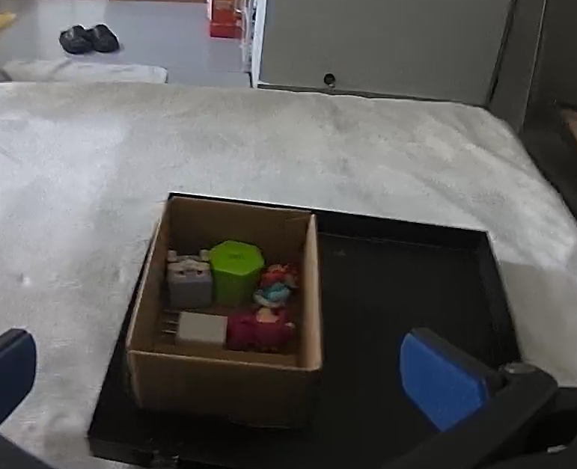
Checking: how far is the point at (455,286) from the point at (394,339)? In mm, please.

126 millimetres

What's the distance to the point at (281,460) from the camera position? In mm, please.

451 millimetres

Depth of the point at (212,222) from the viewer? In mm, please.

569 millimetres

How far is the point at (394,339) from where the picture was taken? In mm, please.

580 millimetres

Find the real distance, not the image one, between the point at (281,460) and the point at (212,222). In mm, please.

250 millimetres

